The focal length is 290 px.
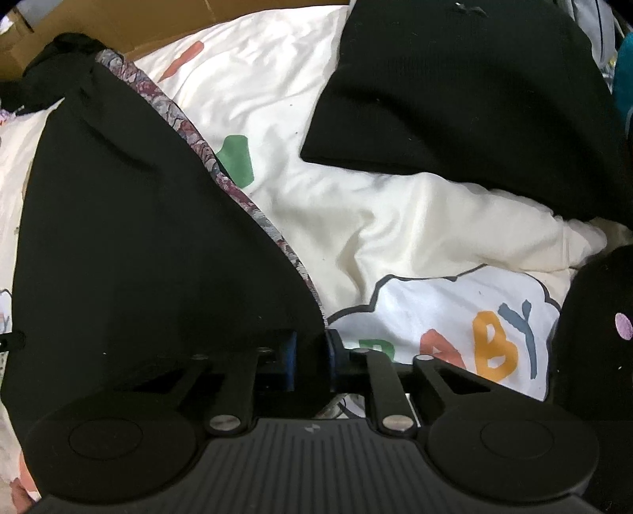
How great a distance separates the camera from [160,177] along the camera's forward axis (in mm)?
218

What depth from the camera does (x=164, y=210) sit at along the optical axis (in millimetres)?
211

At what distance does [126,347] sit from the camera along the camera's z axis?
0.565 ft

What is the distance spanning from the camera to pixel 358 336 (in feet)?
0.536

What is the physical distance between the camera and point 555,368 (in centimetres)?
13.7

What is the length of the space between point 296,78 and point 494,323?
260mm

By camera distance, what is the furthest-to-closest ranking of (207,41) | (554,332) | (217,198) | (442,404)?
(207,41) > (217,198) > (554,332) > (442,404)

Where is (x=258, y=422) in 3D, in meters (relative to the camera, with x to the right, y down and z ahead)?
(-0.012, 0.033, 0.057)

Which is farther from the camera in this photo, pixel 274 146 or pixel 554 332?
pixel 274 146

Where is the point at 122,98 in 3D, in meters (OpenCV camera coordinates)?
(-0.202, -0.180, 0.222)

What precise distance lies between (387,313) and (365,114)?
138 millimetres

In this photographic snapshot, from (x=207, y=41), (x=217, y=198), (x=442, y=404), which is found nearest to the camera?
(x=442, y=404)

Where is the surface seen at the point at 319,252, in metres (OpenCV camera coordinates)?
(0.003, -0.010, 0.186)

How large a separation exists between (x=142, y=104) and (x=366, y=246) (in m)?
0.259

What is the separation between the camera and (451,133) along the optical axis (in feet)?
0.533

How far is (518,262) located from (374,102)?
150mm

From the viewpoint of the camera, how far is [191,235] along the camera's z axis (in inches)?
7.94

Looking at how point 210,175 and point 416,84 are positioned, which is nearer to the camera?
point 416,84

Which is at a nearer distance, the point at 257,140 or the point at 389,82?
the point at 389,82

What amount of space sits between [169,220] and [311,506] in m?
0.219

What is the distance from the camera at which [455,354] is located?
151mm

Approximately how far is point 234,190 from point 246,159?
30mm

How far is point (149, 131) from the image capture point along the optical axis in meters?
0.222
